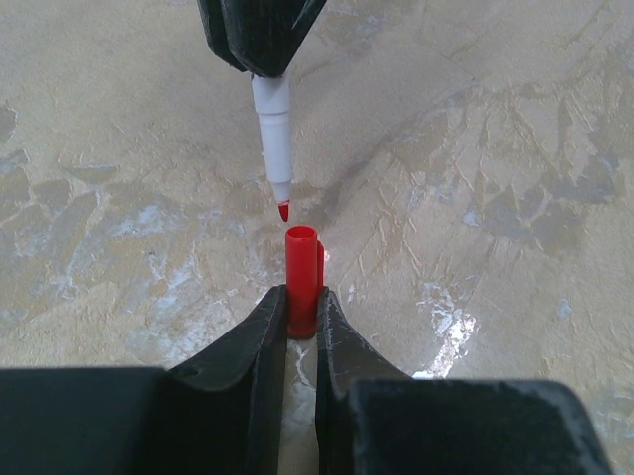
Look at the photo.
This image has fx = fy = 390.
[INFO] point column 592, row 332 ↔ point column 496, row 101 distance (centimeters): 12.4
[INFO] point column 54, row 168–point column 346, row 210 distance (centimeters): 13.4
[INFO] point column 424, row 142 compared to point column 592, row 332, nearer: point column 592, row 332
[INFO] point column 54, row 168 depth from viewpoint (centimeters): 17.4
[INFO] additional distance point column 139, row 276 beyond point column 540, row 411 (centimeters): 12.4
